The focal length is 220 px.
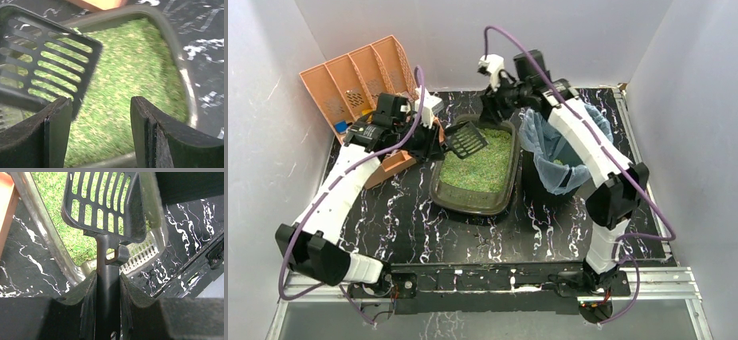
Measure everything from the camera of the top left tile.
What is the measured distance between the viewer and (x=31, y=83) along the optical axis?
24.2cm

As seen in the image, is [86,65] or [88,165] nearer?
[86,65]

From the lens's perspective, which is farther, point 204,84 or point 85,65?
point 204,84

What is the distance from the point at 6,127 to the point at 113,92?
0.631ft

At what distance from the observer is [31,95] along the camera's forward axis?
0.796 ft

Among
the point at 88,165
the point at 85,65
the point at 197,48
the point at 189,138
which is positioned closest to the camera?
the point at 189,138

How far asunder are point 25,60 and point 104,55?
0.204 metres

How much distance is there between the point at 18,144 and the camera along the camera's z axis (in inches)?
3.06

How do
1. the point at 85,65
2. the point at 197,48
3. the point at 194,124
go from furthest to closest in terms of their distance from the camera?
1. the point at 197,48
2. the point at 194,124
3. the point at 85,65

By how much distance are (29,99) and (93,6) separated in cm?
24.0

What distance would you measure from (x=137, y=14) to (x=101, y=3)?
12.1 cm

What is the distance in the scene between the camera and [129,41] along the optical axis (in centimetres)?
42.4

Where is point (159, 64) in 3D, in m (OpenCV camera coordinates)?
(0.090, -0.038, 0.413)

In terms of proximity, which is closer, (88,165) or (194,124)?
(194,124)

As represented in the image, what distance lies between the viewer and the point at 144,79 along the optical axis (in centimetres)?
41.6

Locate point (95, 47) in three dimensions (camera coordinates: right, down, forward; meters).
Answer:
(-0.017, -0.039, 0.230)

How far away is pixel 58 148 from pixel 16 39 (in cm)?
15.1

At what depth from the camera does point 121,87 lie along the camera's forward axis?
41.4cm

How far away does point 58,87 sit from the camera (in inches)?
9.35

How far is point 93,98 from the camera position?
16.30 inches

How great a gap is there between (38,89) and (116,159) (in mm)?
158

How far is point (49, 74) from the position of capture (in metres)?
0.244

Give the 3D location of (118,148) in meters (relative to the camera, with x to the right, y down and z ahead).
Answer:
(0.011, 0.113, 0.392)
